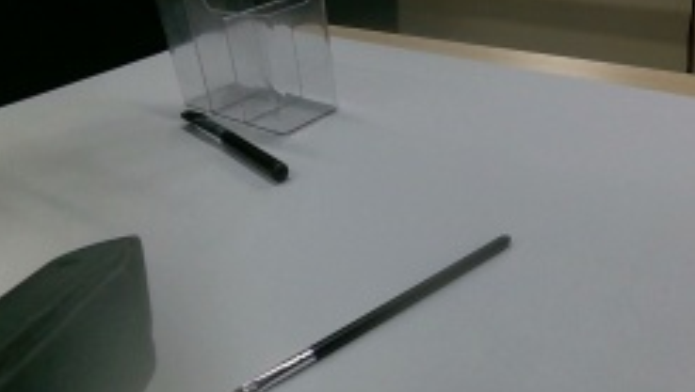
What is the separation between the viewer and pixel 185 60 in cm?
48.1

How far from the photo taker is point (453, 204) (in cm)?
33.4

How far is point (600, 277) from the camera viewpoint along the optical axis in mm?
265

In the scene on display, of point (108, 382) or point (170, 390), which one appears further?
point (170, 390)

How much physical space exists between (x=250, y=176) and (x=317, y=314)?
149 millimetres

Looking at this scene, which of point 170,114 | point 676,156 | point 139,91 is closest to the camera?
point 676,156

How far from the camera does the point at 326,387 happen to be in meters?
0.231

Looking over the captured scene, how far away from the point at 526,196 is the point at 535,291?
83mm

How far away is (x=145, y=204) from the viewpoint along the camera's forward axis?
37.9 cm

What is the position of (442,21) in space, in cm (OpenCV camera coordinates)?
(27.8, -50.8, 178.2)

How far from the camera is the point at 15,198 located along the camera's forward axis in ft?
1.332

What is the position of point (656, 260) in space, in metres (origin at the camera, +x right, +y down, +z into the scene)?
(0.141, 0.030, 0.268)

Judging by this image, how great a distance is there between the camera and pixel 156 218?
36.2 centimetres

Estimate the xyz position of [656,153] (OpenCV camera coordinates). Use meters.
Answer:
(0.184, -0.025, 0.352)

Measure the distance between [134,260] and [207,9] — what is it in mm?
378

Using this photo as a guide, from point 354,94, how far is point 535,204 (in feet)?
0.706

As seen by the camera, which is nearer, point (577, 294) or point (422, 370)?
point (422, 370)

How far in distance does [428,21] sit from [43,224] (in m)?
1.595

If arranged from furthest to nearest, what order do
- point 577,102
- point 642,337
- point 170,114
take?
point 170,114 → point 577,102 → point 642,337

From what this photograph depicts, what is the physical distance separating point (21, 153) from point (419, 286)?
34.8 cm

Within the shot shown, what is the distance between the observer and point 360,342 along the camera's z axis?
0.250 m

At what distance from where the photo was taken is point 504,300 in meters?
0.260

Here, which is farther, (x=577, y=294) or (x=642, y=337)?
(x=577, y=294)
